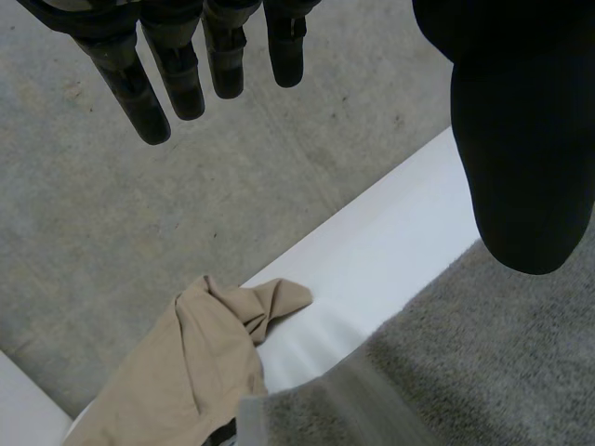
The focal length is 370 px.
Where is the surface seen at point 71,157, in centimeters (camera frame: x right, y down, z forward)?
(-35.3, -10.7, 56.2)

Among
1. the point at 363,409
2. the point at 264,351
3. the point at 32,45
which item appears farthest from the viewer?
the point at 32,45

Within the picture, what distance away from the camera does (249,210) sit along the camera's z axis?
65.1 cm

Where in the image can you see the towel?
(464, 372)

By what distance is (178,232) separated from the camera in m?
0.618

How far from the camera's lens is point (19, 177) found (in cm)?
54.4

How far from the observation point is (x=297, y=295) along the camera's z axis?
40.7cm

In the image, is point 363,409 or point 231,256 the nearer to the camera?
point 363,409

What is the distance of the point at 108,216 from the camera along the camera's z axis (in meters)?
0.584

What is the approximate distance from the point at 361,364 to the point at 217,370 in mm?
136

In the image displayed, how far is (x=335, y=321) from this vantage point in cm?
34.5

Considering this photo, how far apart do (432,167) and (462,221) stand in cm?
22.9

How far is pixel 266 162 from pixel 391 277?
0.370 m

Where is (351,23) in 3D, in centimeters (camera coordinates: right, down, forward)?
(10.0, -38.0, 67.9)

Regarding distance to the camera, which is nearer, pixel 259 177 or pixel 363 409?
pixel 363 409

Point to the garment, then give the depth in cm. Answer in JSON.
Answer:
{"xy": [195, 372], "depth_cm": 32.9}

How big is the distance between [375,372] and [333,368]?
0.041 meters

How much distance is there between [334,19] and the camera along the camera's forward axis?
2.193ft

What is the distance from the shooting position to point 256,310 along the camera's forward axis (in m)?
0.388
